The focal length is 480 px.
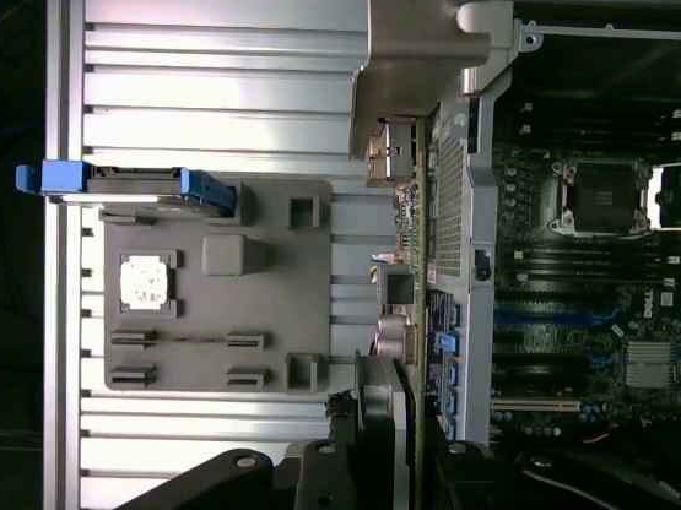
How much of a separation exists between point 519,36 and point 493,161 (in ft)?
0.52

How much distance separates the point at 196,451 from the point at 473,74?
419 millimetres

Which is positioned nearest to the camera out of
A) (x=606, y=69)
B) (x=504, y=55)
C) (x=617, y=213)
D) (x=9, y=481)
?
(x=504, y=55)

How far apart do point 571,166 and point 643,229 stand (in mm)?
91

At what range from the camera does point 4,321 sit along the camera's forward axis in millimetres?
1347

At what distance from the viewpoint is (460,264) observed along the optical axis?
0.33 meters

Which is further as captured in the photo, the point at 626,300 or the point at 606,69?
the point at 626,300

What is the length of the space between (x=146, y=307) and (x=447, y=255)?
0.28m

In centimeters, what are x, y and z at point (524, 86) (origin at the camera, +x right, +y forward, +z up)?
(16.4, 42.8, 15.0)

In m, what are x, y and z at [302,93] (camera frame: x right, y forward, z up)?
(-0.037, 0.475, 0.156)

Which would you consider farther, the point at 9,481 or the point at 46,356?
the point at 9,481

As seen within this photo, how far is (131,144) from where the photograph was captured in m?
0.48

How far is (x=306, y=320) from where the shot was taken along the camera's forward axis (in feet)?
1.54

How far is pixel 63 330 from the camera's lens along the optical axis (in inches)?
18.80

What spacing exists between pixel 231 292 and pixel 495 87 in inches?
11.69

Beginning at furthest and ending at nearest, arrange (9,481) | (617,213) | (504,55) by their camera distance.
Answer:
(9,481) > (617,213) > (504,55)

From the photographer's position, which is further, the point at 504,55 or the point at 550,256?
the point at 550,256

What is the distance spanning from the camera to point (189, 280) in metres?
0.47

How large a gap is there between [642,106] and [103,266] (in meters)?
0.54

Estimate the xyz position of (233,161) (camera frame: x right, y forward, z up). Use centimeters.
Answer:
(-10.4, 47.7, 9.1)

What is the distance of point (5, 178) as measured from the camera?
4.407ft

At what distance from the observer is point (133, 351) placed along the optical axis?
0.47 metres

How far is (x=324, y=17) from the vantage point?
18.60 inches
